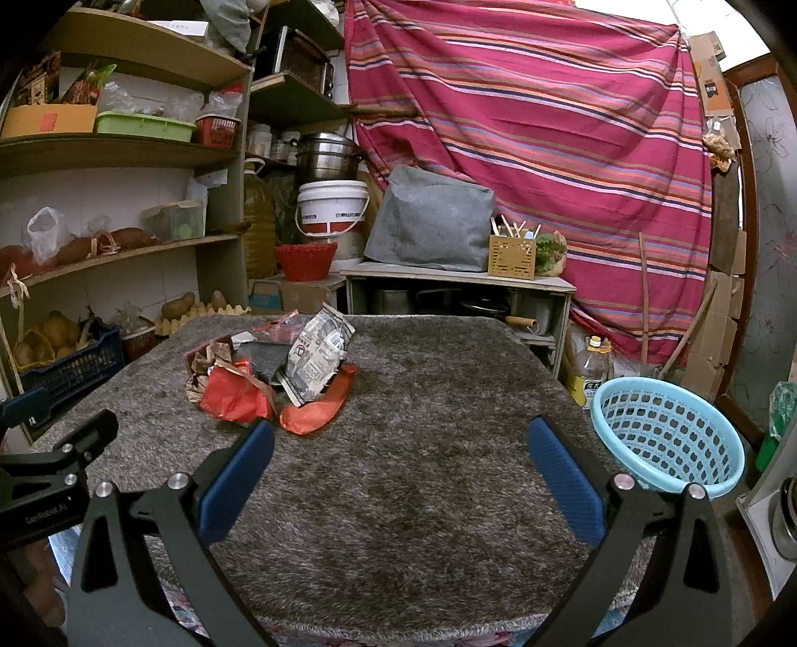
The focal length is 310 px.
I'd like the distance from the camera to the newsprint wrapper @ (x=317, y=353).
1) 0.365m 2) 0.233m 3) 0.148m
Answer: 1) 0.365m
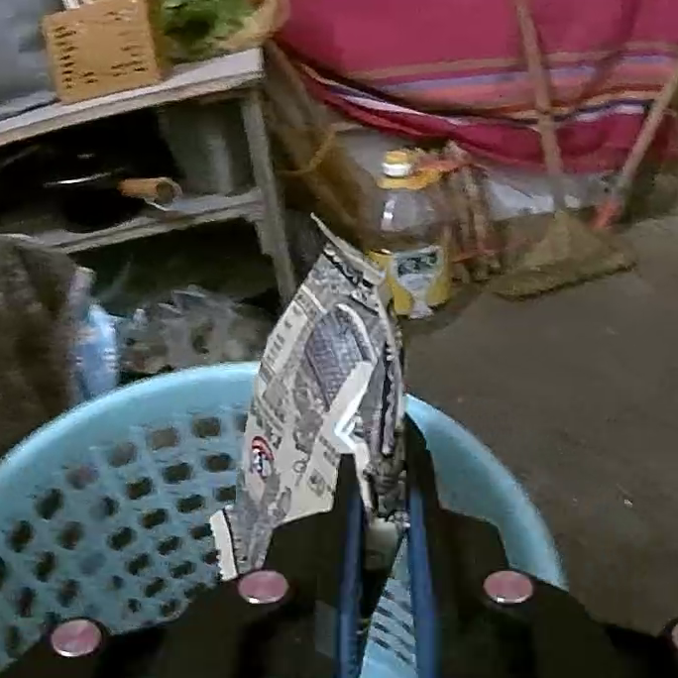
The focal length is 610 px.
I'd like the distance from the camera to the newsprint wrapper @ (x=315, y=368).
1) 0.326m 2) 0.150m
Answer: 2) 0.150m
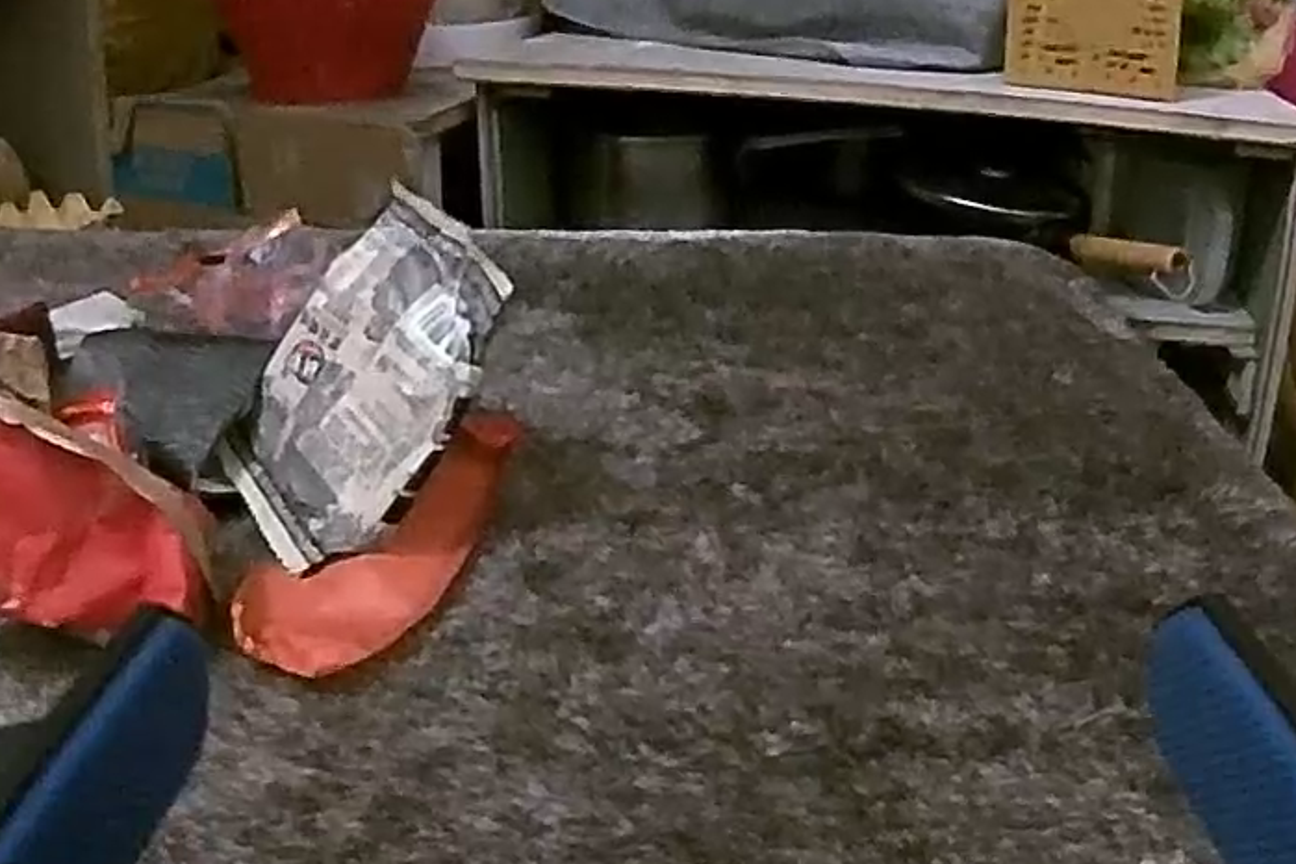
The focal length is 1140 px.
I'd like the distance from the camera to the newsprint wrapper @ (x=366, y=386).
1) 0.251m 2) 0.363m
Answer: 2) 0.363m
